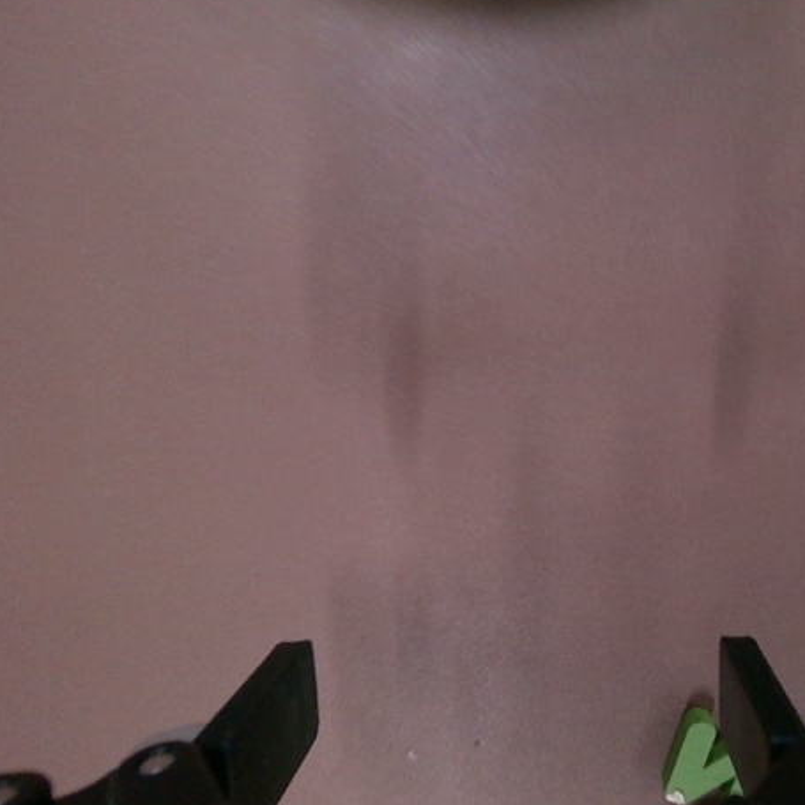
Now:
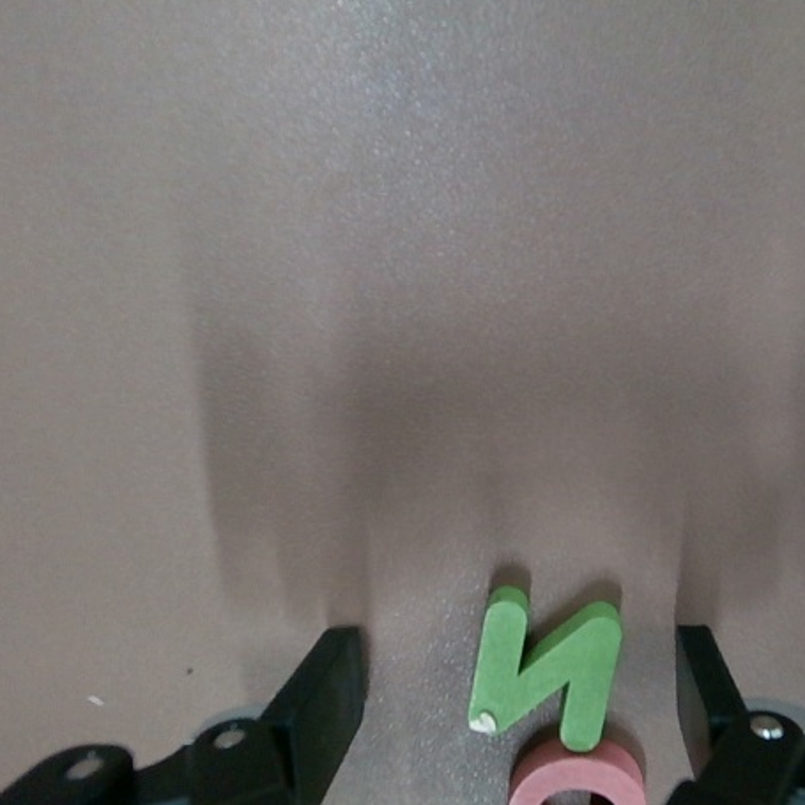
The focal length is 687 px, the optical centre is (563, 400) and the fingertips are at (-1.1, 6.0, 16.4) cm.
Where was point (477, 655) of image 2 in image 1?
[675, 758]
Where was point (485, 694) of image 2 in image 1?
[679, 780]
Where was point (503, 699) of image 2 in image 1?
[691, 783]
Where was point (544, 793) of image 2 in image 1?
out of view
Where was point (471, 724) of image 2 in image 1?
[667, 797]
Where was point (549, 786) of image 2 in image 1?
out of view
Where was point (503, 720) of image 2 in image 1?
[689, 795]
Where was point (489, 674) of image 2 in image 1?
[683, 769]
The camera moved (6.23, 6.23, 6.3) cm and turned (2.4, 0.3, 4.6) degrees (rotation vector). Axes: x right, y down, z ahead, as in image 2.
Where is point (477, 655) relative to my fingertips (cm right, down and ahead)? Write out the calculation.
Same point in image 1: (675, 758)
Lens distortion: small
Without the rotation = (675, 758) rotated by (-2.4, -0.3, -4.6) degrees = (704, 785)
Disparity in x = 704 - 477 = 227 px
Pixels from centre = 704 - 563 = 141 px
Depth = (focal length * move right - pixels from centre * move ahead) / disparity = (687 * 6.23 - 141 * 6.3) / 227 = (4280.01 - 888.3) / 227 = 3391.71 / 227 = 14.9 cm
Right of the camera = (x - centre x) * depth / focal length = (477 - 563) * 14.9 / 687 = -1.9 cm
Down from the camera = (y - centre y) * depth / focal length = (655 - 400) * 14.9 / 687 = 5.5 cm
Offset = (right, down, depth) - fingertips = (-1.9, 5.5, 14.9) - (-1.1, 6.0, 16.4) = (-0.8, -0.5, -1.5) cm
Between the fingers? yes
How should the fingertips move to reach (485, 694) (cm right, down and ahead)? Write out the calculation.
Same point in image 1: (679, 780)
Lens distortion: small
Without the rotation = (679, 780) rotated by (-2.4, -0.3, -4.6) degrees = (710, 807)
Disparity in x = 710 - 485 = 225 px
Pixels from centre = 710 - 563 = 147 px
Depth = (focal length * move right - pixels from centre * move ahead) / disparity = (687 * 6.23 - 147 * 6.3) / 225 = (4280.01 - 926.1) / 225 = 3353.91 / 225 = 14.9 cm
Right of the camera = (x - centre x) * depth / focal length = (485 - 563) * 14.9 / 687 = -1.7 cm
Down from the camera = (y - centre y) * depth / focal length = (694 - 400) * 14.9 / 687 = 6.4 cm
Offset = (right, down, depth) - fingertips = (-1.7, 6.4, 14.9) - (-1.1, 6.0, 16.4) = (-0.6, 0.4, -1.5) cm
Between the fingers? yes
